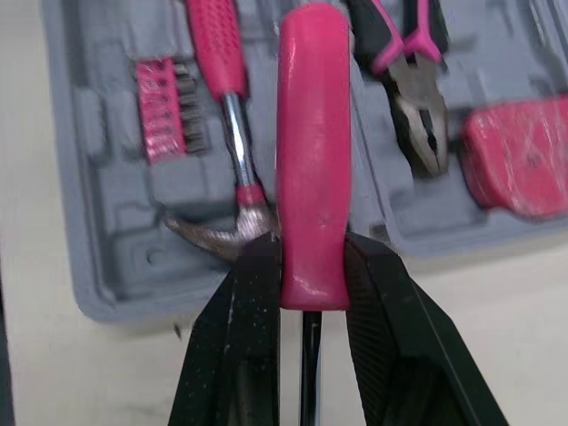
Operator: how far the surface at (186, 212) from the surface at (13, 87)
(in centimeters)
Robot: 10.6
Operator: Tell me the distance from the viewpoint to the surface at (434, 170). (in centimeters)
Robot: 16.4
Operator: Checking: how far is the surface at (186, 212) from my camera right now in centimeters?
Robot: 15.0
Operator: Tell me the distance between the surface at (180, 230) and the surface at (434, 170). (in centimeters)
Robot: 11.7
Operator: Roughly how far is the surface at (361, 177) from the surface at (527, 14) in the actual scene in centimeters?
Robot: 13.7
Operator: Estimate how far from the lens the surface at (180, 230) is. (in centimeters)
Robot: 14.5
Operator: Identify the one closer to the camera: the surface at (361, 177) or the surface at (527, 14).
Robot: surface at (361, 177)
